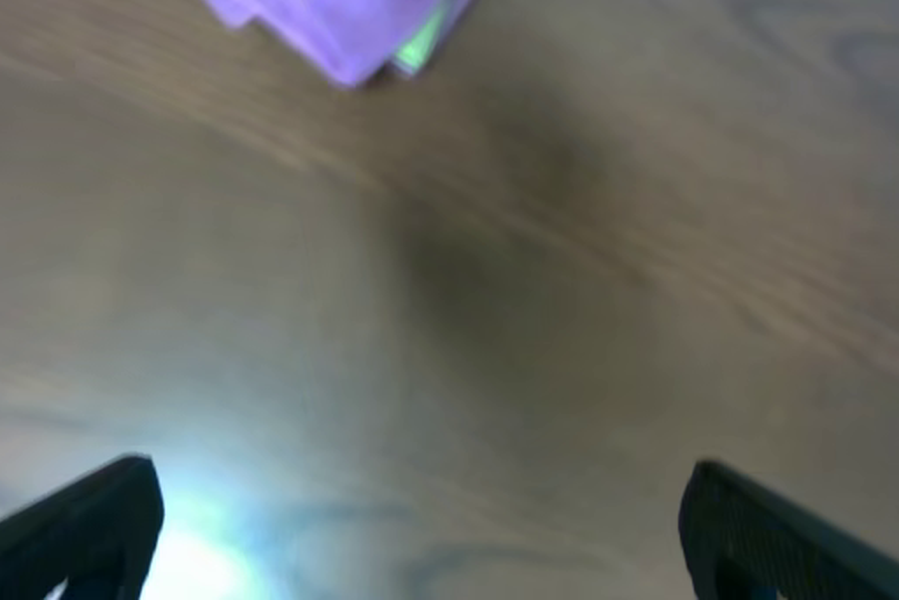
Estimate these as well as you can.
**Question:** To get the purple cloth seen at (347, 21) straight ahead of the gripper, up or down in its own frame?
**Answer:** up

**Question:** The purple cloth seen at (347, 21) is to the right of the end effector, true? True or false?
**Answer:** False

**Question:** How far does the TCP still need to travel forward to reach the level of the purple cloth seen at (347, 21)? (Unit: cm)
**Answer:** 27.6

